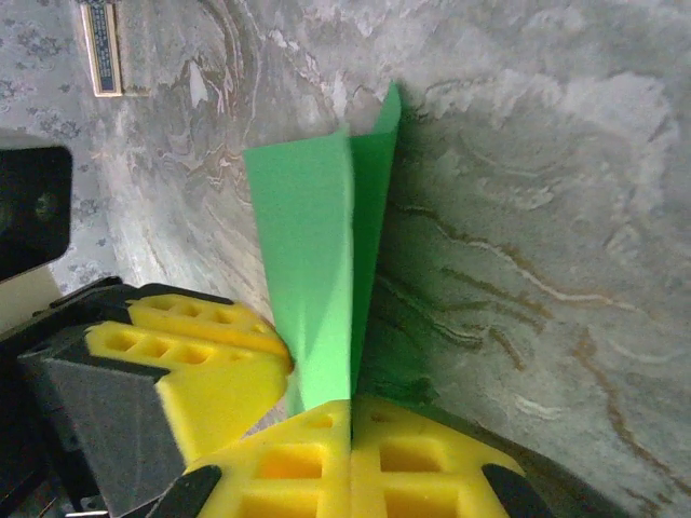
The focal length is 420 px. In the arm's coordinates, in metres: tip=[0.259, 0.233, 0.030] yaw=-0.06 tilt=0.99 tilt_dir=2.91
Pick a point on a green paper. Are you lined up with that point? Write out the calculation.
Green paper: pixel (308, 183)
Going straight down, the gripper lands at: (406, 394)
Gap right in the image ≈ -0.032 m
Gap up in the image ≈ 0.048 m
Image right, in the arm's axes = (cos(yaw), sin(yaw)) = (cos(-0.06), sin(-0.06)) = (0.998, -0.060)
Image up, in the arm's axes = (-sin(yaw), cos(yaw)) = (0.060, 0.998)
Move = gap right · image right + gap up · image up = -0.032 · (0.998, -0.060) + 0.048 · (0.060, 0.998) = (-0.029, 0.050) m
Goal = tip + move = (0.259, 0.233) + (-0.029, 0.050) = (0.230, 0.283) m
Length of the move = √((-0.029)² + 0.050²) = 0.058 m
Lined up (within 0.02 m)? 0.058 ≥ 0.02, so no
